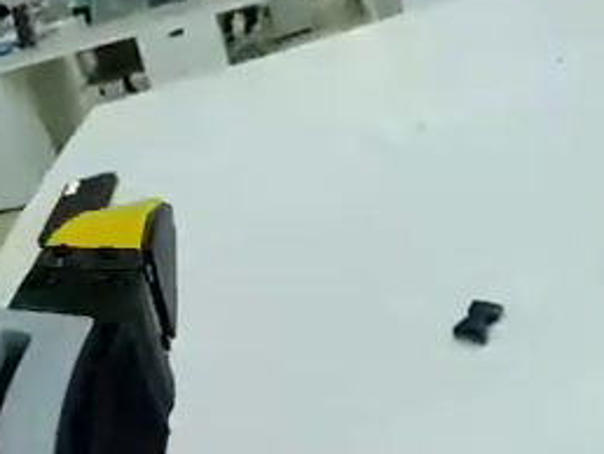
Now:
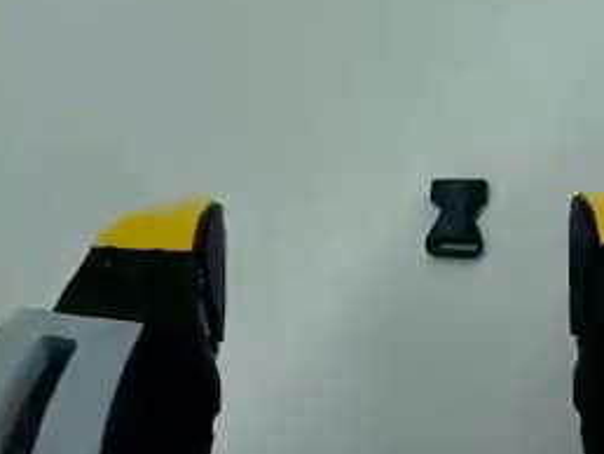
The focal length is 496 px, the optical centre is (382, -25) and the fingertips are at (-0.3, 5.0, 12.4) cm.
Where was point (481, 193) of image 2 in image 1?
[498, 312]
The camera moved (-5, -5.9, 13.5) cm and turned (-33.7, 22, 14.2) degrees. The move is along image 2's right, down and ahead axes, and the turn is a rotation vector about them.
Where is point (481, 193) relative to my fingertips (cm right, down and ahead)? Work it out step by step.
Match in image 1: (498, 312)
Lens distortion: too large to triangulate
Estimated depth ≈ 16.1 cm
Right of the camera ≈ 3.5 cm
Down from the camera ≈ 7.7 cm
From the fingertips = (right, down, depth) − fingertips = (3.5, 7.7, 16.1) − (-0.3, 5.0, 12.4) = (3.8, 2.7, 3.7) cm
If I closed now, would that point be between the fingertips? no
